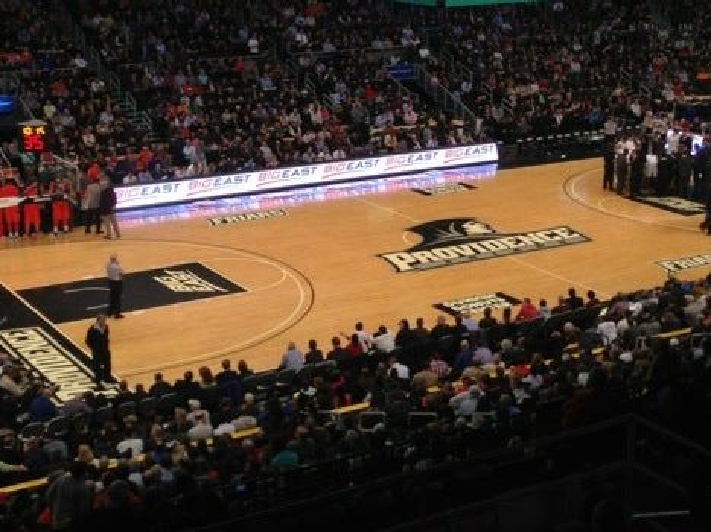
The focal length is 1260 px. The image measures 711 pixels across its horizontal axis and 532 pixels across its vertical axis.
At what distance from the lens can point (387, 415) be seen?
14.9m

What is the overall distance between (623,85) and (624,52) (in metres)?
2.10

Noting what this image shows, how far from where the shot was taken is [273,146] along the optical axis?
114ft

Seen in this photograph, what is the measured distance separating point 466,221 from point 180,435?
620 inches

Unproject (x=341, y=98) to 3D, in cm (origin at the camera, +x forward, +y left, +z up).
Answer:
(3884, 42, 518)

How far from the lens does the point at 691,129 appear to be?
3578 centimetres

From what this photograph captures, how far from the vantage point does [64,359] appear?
2109 cm

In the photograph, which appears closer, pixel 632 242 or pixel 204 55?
pixel 632 242

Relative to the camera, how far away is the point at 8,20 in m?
36.8

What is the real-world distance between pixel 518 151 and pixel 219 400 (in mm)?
22647

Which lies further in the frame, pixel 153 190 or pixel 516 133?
pixel 516 133

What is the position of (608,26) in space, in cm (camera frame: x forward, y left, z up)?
(4785, -964, 915)

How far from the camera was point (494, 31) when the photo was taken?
1783 inches

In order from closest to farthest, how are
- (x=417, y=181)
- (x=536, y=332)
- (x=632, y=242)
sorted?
(x=536, y=332) → (x=632, y=242) → (x=417, y=181)

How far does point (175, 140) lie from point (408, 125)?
773cm

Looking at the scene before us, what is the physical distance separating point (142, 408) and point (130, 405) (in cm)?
16

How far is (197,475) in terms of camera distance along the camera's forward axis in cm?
1310

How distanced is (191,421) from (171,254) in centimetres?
1188

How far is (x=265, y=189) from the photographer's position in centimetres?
3342

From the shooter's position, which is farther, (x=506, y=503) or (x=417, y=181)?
(x=417, y=181)

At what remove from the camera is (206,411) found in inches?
659

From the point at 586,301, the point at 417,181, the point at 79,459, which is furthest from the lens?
the point at 417,181

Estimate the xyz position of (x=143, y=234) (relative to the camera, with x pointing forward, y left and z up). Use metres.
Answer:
(28.97, 4.84, 0.71)
